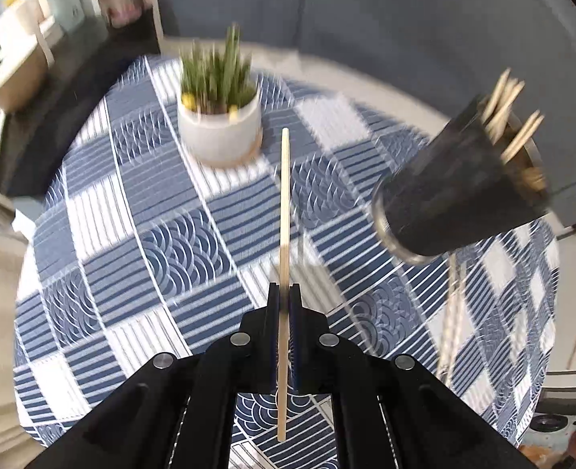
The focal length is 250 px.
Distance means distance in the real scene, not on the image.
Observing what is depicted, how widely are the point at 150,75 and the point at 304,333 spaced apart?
13.61 inches

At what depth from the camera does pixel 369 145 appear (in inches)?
10.24

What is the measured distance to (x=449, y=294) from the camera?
22.5 centimetres

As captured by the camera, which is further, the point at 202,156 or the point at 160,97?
the point at 160,97

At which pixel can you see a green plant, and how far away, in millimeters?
(219, 82), 148 millimeters

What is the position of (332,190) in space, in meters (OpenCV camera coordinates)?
(0.042, -0.042, 0.232)

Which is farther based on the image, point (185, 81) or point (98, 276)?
point (98, 276)

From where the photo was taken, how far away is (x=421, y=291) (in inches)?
8.66

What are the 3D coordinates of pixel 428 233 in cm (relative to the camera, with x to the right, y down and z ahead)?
(12.5, 0.0, 19.5)

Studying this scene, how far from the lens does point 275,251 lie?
20.5 cm

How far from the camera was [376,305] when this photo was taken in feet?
0.681

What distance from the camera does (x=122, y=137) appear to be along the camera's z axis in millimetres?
208

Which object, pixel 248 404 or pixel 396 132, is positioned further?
pixel 396 132

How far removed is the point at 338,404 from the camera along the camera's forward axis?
0.173 feet

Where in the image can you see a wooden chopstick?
(285, 209)

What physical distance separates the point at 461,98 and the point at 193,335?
18.48 inches

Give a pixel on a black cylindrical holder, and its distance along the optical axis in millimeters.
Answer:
[458,193], 150 millimeters

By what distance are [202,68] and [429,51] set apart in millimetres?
304

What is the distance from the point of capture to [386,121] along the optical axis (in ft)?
0.919

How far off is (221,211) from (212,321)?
0.093m
